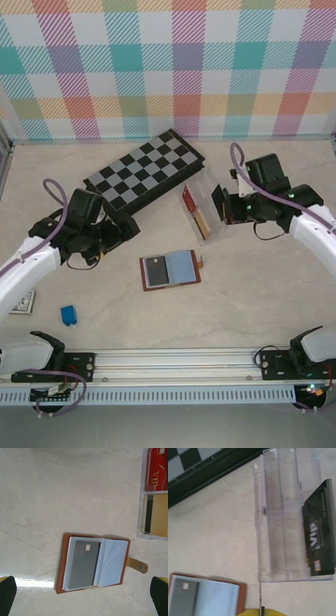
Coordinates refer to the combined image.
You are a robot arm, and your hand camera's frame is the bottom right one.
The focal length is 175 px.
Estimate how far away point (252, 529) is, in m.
0.308
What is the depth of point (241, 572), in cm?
30.3
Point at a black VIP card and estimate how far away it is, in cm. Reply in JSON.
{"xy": [321, 530], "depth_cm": 17.4}
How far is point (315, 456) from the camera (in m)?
0.294
